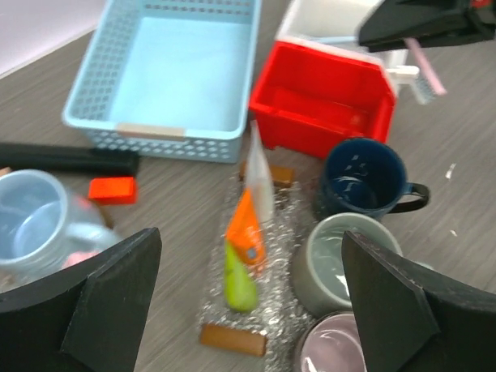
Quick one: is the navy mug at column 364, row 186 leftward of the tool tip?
No
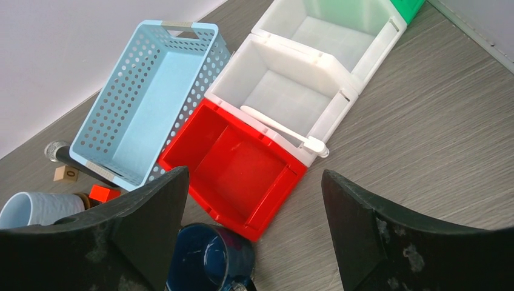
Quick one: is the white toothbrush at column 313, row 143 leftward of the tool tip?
No
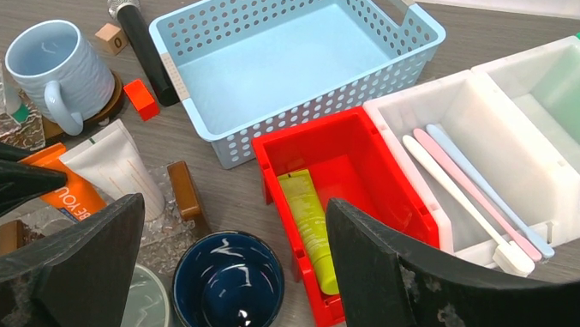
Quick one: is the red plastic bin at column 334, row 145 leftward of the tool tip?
No
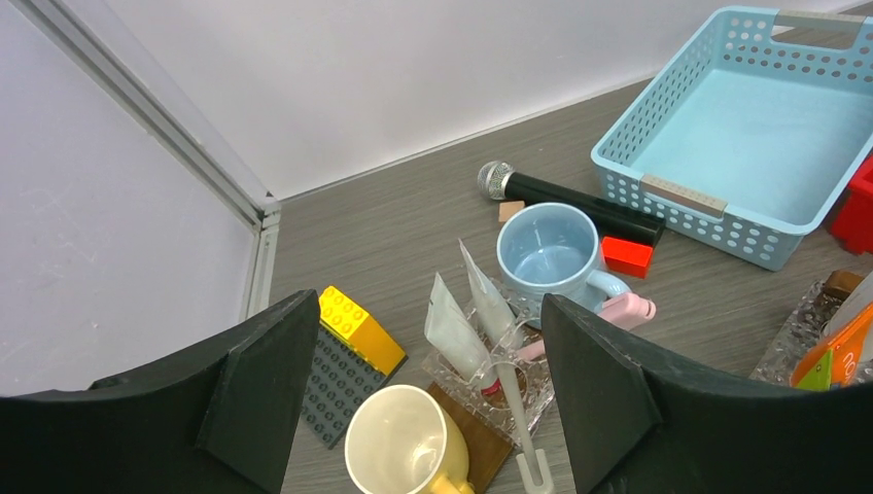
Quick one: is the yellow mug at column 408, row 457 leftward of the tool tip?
Yes
